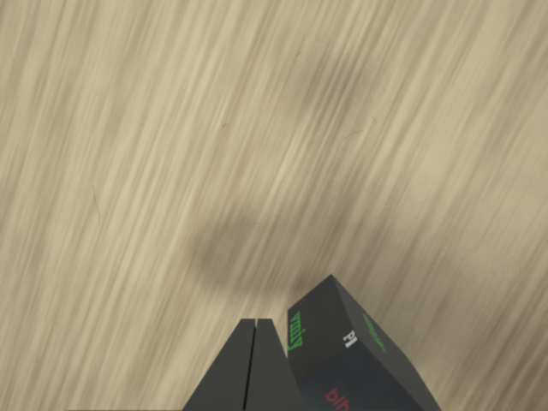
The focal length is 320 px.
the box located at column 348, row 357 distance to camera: 14.2 cm
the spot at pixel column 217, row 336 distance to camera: 23.1 cm
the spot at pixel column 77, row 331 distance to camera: 23.5 cm
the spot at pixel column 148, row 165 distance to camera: 21.6 cm
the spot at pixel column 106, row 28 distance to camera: 20.4 cm
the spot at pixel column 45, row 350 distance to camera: 23.8 cm
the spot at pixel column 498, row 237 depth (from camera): 21.3 cm
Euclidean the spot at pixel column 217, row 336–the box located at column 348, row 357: 12.0 cm
